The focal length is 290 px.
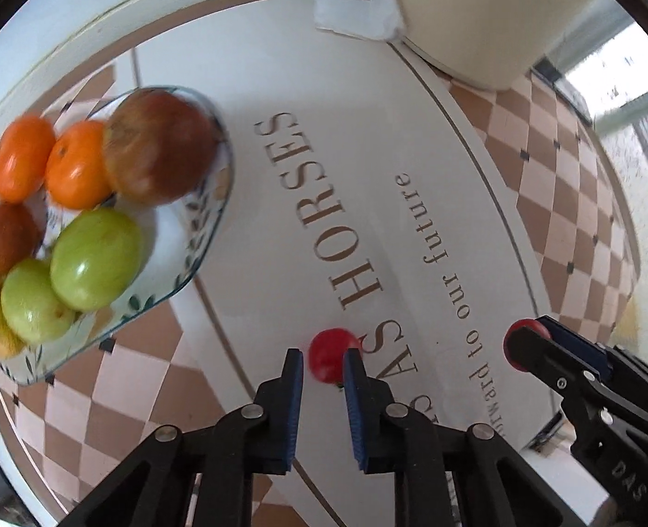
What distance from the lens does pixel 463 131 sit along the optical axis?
0.671ft

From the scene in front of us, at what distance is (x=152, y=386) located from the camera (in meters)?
0.15

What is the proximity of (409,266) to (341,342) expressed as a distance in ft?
0.23

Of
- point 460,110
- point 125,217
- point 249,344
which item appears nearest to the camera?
point 125,217

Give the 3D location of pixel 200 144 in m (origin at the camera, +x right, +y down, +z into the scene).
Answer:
(-0.061, -0.061, 0.124)

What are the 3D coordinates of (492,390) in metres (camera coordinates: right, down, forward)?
(0.135, 0.098, 0.181)

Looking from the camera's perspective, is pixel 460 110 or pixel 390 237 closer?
pixel 390 237

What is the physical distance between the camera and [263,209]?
17.4 centimetres

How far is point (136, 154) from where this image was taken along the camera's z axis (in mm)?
105

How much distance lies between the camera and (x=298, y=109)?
18.6cm

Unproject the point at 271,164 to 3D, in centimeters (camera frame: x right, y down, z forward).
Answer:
(-3.4, -6.6, 17.8)

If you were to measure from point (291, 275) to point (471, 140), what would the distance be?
0.620 feet

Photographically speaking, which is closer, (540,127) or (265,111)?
(265,111)

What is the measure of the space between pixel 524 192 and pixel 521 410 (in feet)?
0.65

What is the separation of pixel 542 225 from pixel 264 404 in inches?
10.57

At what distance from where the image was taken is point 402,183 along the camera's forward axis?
7.45 inches

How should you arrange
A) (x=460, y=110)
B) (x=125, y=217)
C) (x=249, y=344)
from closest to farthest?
1. (x=125, y=217)
2. (x=249, y=344)
3. (x=460, y=110)

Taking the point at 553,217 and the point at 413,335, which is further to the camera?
the point at 553,217

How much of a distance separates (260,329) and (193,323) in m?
0.04

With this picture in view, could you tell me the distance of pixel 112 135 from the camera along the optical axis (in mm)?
103

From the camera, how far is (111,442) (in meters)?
0.14

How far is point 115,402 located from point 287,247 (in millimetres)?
169

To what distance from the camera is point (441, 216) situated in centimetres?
19.0
